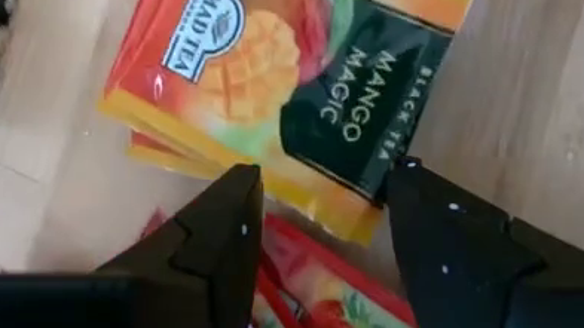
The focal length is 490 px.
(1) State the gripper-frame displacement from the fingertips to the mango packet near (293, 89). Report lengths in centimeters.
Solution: 0.7 centimeters to the left / 1.5 centimeters up / 1.5 centimeters forward
